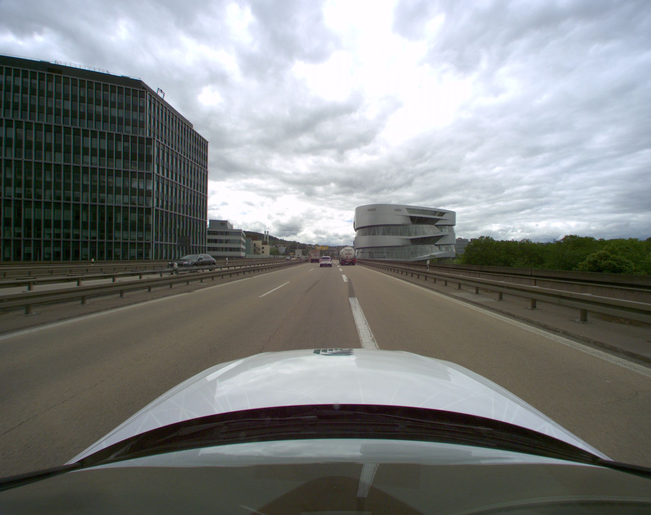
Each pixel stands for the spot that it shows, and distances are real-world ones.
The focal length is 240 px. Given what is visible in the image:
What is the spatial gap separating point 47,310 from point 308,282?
10.7 m

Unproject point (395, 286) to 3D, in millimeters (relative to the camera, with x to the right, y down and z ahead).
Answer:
(3436, 1539, 12729)

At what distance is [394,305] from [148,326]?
260 inches

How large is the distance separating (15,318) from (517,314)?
12282mm

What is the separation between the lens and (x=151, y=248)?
59716 millimetres

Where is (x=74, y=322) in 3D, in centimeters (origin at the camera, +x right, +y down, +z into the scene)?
(-626, 161, 596)

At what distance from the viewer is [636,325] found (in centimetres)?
490

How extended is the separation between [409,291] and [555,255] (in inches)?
1877

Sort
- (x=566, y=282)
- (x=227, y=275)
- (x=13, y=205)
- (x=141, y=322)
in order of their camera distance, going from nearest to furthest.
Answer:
1. (x=141, y=322)
2. (x=566, y=282)
3. (x=227, y=275)
4. (x=13, y=205)

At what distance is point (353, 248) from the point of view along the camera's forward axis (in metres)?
43.3

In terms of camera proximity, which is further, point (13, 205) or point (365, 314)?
point (13, 205)

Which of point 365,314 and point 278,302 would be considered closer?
point 365,314

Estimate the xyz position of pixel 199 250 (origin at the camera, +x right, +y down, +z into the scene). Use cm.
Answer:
(-4245, -173, 7919)

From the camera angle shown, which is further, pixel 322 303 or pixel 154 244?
pixel 154 244

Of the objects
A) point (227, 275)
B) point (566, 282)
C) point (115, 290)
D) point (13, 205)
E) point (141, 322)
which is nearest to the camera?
point (141, 322)

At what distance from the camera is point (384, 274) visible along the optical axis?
20.3 metres

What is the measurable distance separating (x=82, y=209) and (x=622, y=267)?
97287 millimetres

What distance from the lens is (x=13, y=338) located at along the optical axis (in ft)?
15.9

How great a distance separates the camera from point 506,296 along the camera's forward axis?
8492 mm

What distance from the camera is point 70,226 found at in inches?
2167

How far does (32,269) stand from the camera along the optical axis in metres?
17.7

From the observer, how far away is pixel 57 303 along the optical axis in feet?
24.3

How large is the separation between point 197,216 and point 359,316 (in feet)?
277
